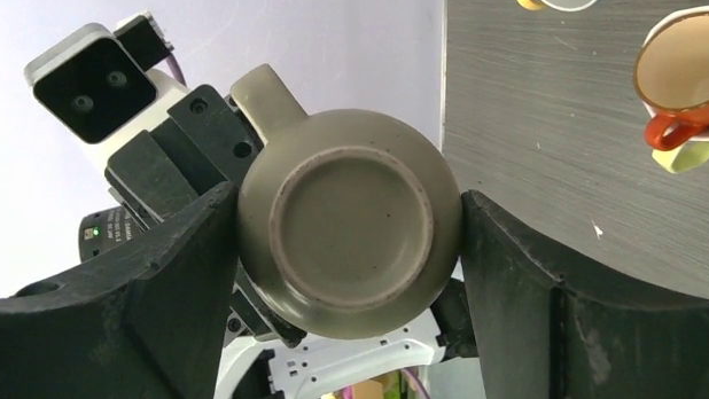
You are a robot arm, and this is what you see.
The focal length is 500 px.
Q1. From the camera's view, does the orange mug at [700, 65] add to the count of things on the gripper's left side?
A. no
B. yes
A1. A.

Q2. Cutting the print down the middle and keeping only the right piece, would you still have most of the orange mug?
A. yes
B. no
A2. A.

